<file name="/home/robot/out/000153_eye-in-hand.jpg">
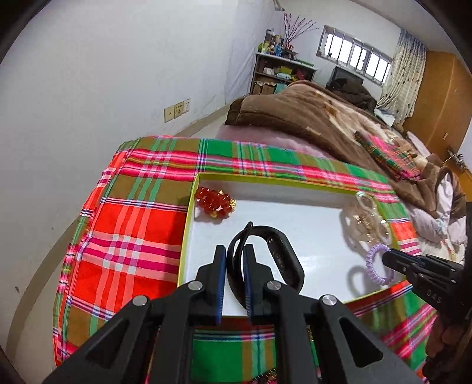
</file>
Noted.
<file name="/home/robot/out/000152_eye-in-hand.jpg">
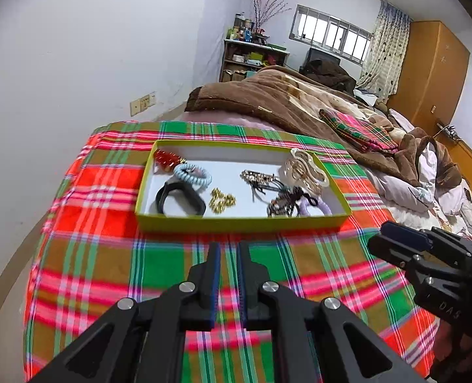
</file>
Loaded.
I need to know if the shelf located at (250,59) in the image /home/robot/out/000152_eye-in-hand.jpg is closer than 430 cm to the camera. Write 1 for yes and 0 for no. 1
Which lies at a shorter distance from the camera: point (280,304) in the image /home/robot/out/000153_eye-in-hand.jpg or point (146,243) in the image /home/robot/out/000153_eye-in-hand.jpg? Looks like point (280,304) in the image /home/robot/out/000153_eye-in-hand.jpg.
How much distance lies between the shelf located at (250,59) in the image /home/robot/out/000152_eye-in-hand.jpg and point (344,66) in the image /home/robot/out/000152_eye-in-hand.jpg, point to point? Just about 122.0 cm.
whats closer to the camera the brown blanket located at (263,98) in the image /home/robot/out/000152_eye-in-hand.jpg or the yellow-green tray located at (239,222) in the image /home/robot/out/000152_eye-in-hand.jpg Pretty sure it's the yellow-green tray.
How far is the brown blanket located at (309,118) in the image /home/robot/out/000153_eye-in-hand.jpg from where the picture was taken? Its depth is about 43.9 cm.
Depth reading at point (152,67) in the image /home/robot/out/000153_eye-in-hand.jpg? 63.7 cm from the camera.
